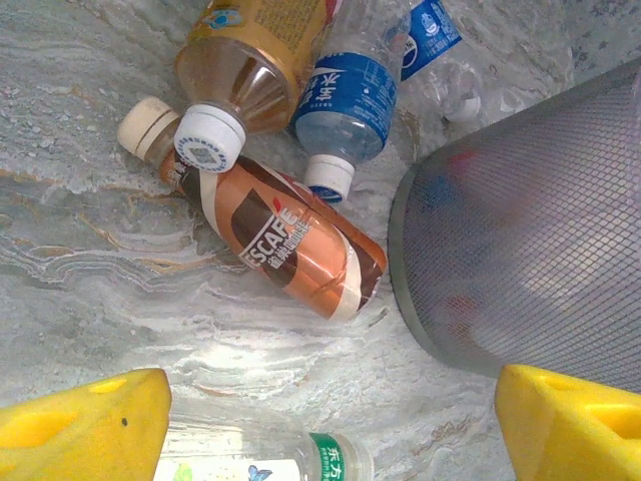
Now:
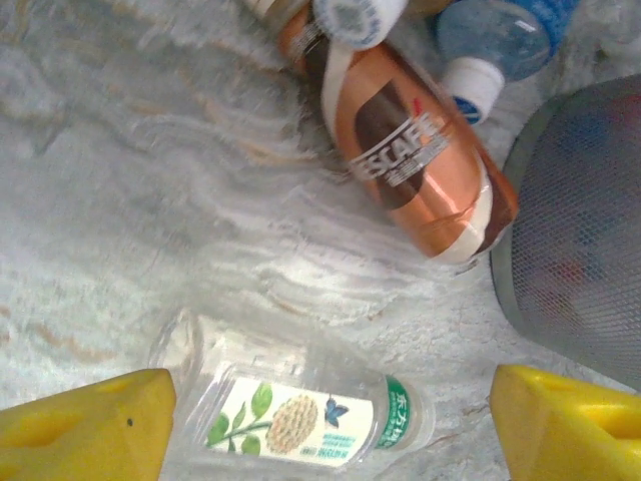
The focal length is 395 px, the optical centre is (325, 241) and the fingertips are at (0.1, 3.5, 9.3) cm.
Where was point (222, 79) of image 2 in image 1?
[119, 212]
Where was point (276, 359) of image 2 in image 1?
[190, 440]
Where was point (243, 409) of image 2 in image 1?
out of view
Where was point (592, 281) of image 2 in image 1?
[477, 306]
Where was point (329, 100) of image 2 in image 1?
[208, 213]
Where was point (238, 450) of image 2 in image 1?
out of view
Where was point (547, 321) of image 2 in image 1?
[461, 349]
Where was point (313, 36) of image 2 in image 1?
[183, 169]
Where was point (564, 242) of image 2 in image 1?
[449, 278]
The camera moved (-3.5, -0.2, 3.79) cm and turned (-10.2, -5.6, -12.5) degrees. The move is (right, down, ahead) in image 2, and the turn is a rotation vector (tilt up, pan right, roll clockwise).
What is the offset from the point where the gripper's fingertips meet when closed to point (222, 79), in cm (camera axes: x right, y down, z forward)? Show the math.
In image 1: (119, 212)
Lens distortion: small
Without the rotation = (119, 212) rotated by (10.2, 5.6, 12.5) degrees = (177, 103)
Shift in x = 177 - 222 = -45 px
Pixels from centre = 177 - 325 = -148 px
Depth = (focal length · move right - pixels from centre · move ahead) / shift = (395 · (-3.5) - (-148) · 3.79) / (-45) = (-1382.5 - (-560.92)) / (-45) = -821.58 / (-45) = 18.3 cm
Right of the camera = (x - centre x) · depth / focal length = (222 - 325) · 18.3 / 395 = -4.8 cm
Down from the camera = (y - centre y) · depth / focal length = (79 - 241) · 18.3 / 395 = -7.5 cm
Offset = (right, down, depth) - fingertips = (-4.8, -7.5, 18.3) - (0.1, 3.5, 9.3) = (-4.9, -11.0, 9.0) cm
Between the fingers? no
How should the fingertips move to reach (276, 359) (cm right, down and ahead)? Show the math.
In image 1: (190, 440)
Lens distortion: small
Without the rotation = (190, 440) rotated by (10.2, 5.6, 12.5) degrees = (210, 328)
Shift in x = 210 - 276 = -66 px
Pixels from centre = 210 - 325 = -115 px
Depth = (focal length · move right - pixels from centre · move ahead) / shift = (395 · (-3.5) - (-115) · 3.79) / (-66) = (-1382.5 - (-435.85)) / (-66) = -946.65 / (-66) = 14.3 cm
Right of the camera = (x - centre x) · depth / focal length = (276 - 325) · 14.3 / 395 = -1.8 cm
Down from the camera = (y - centre y) · depth / focal length = (359 - 241) · 14.3 / 395 = 4.3 cm
Offset = (right, down, depth) - fingertips = (-1.8, 4.3, 14.3) - (0.1, 3.5, 9.3) = (-1.9, 0.8, 5.0) cm
Between the fingers? no
